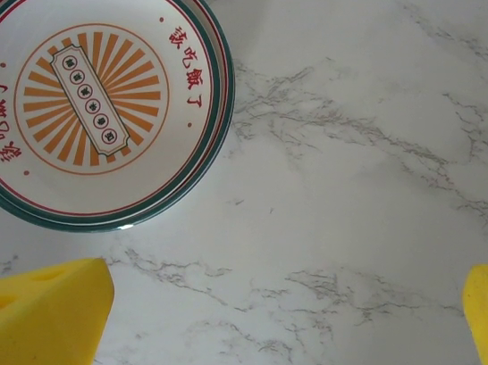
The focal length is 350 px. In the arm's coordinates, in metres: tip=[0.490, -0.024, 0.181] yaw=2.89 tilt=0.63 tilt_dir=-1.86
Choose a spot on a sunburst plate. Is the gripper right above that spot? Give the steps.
Sunburst plate: pixel (98, 93)
Where the gripper would land: (283, 237)
Offset right in the image ≈ -0.137 m
Offset up in the image ≈ 0.105 m
Image right, in the arm's axes = (cos(yaw), sin(yaw)) = (cos(2.89), sin(2.89)) = (-0.969, 0.249)
Image up, in the arm's axes = (-sin(yaw), cos(yaw)) = (-0.249, -0.969)
Move = offset right · image right + offset up · image up = -0.137 · (-0.969, 0.249) + 0.105 · (-0.249, -0.969) = (0.107, -0.136) m
Target = tip + move = (0.490, -0.024) + (0.107, -0.136) = (0.597, -0.160) m
Distance to move = √(0.107² + (-0.136)²) = 0.173 m
Lined up (within 0.02 m)? 0.173 ≥ 0.02, so no
